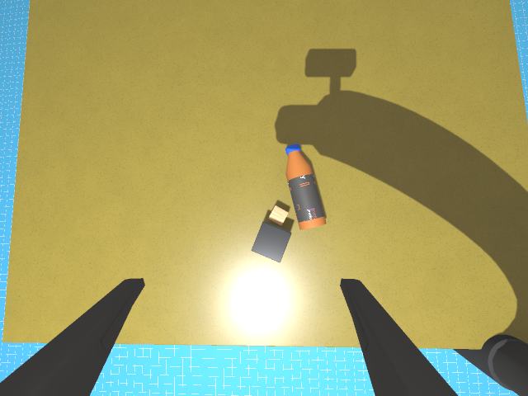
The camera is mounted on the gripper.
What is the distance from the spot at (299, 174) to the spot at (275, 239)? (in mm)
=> 133 millimeters
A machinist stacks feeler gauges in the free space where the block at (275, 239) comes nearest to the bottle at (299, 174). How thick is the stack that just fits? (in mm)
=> 19 millimeters
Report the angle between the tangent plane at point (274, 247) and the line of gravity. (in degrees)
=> 90 degrees
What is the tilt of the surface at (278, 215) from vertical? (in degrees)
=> 90 degrees
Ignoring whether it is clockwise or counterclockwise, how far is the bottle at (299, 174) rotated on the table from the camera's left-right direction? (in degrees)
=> 76 degrees
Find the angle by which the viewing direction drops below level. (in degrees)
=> 83 degrees
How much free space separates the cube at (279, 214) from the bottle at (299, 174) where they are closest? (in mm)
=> 13 millimeters
